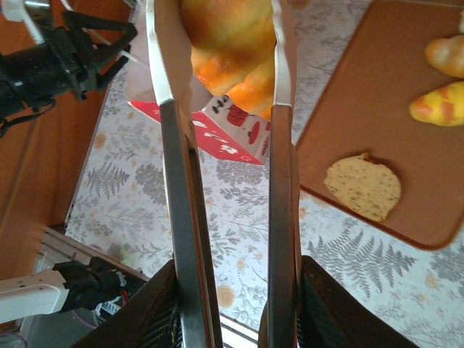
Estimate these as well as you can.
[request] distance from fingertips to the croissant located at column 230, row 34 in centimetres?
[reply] 10.2 cm
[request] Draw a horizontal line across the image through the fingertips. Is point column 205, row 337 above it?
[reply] no
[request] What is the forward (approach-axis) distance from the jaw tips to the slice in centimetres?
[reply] 30.8 cm
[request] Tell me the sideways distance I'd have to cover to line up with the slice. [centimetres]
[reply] 20.2 cm to the right
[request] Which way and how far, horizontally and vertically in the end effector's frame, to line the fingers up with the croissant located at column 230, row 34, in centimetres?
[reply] 0.3 cm to the left, then 7.2 cm up
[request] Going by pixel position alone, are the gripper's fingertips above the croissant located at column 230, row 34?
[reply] no
